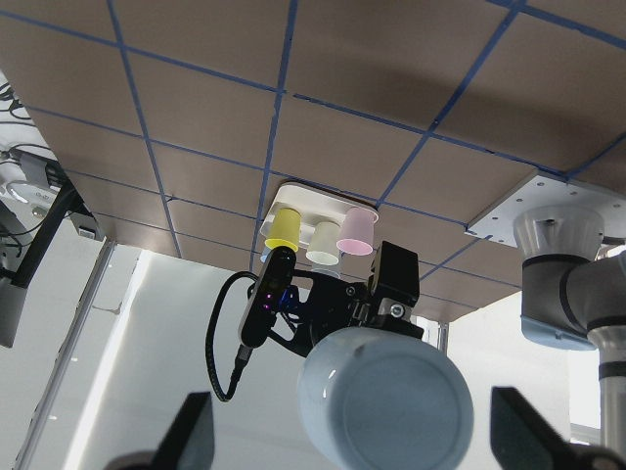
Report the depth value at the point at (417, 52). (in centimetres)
57.1 cm.

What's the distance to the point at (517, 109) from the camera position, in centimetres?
62.3 cm.

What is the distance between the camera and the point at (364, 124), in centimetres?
71.7 cm.

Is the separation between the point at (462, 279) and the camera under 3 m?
Yes.

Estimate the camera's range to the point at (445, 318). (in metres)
1.543 m.

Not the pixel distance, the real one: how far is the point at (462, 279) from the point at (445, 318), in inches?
14.8 in.

